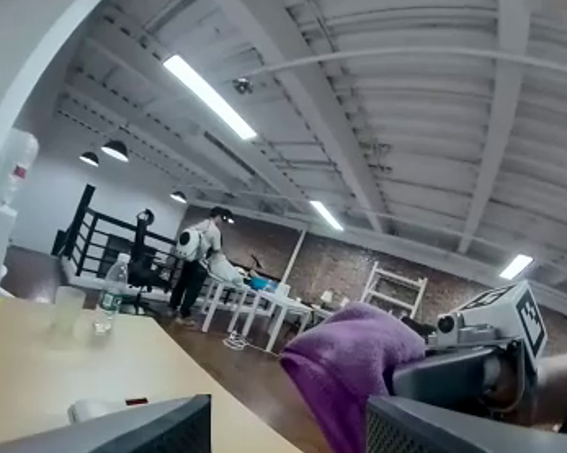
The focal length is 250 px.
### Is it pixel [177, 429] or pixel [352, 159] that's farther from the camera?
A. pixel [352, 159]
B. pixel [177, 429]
A

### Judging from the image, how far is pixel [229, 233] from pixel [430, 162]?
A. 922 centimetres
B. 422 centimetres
B

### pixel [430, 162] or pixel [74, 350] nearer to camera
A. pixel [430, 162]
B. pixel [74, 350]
B

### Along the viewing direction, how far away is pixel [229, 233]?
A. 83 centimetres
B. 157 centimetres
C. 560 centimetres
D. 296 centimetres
C

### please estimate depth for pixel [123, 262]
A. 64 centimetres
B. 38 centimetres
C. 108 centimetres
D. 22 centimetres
A

